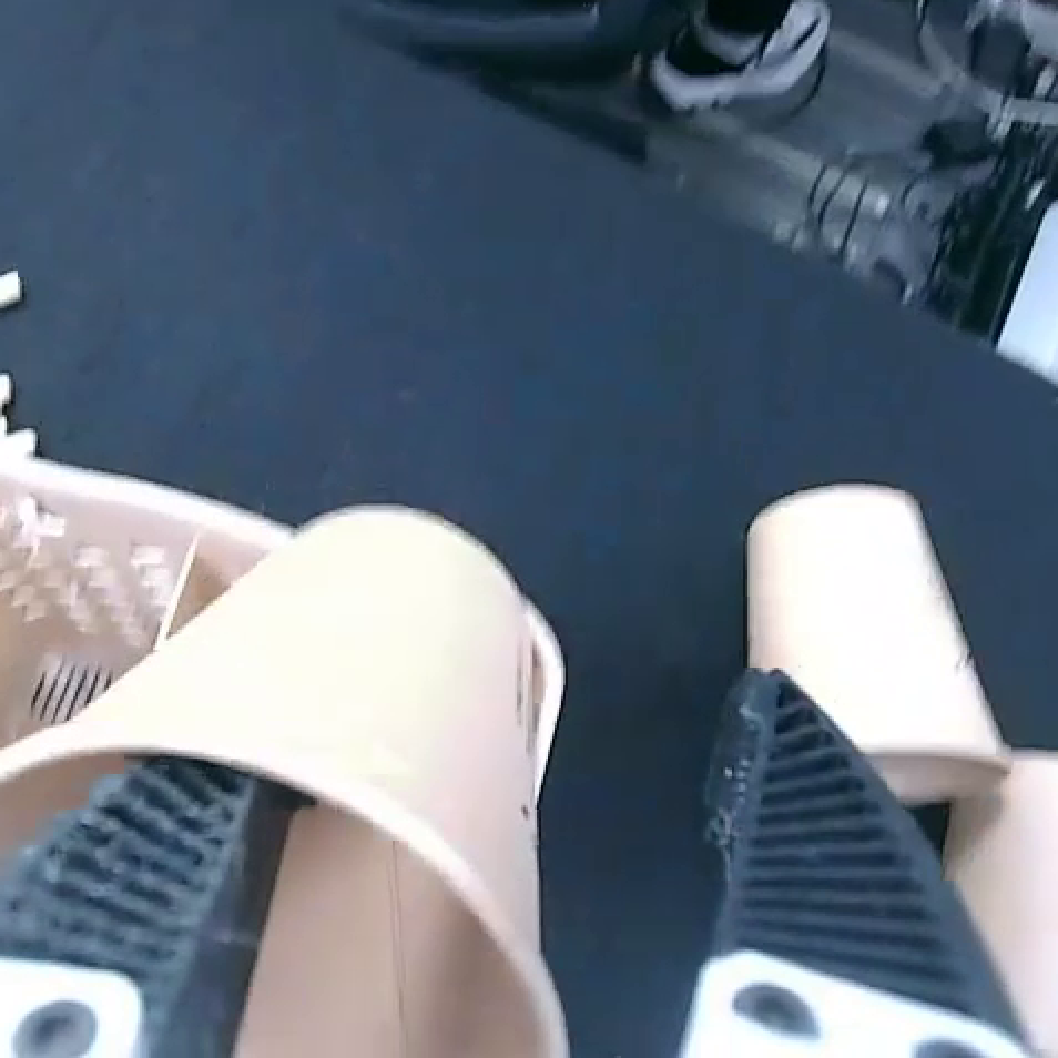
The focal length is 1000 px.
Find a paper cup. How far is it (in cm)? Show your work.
Pixel: (855, 619)
Opposite edges: (801, 492), (912, 803)
Size in the image = √((912 − 801)² + (803 − 492)²) = 330 px
True size ≈ 10.4 cm
Distance from the camera = focal length × true size ÷ size in the image = 1000 × 10.4 ÷ 330 = 31.5 cm
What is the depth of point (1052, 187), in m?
1.126
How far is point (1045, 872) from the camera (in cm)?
28.1
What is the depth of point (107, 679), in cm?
32.8
